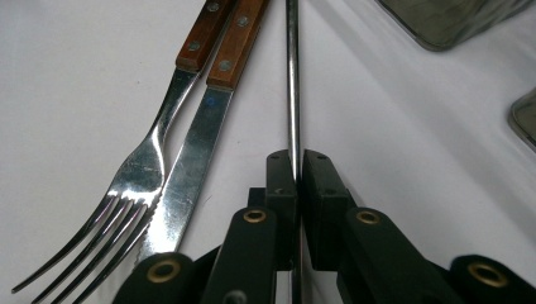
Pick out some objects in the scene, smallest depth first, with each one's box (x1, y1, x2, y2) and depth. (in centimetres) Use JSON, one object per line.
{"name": "knife with wooden handle", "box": [114, 0, 269, 304], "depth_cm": 6.6}
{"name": "fork with wooden handle", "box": [11, 0, 235, 303], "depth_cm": 11.1}

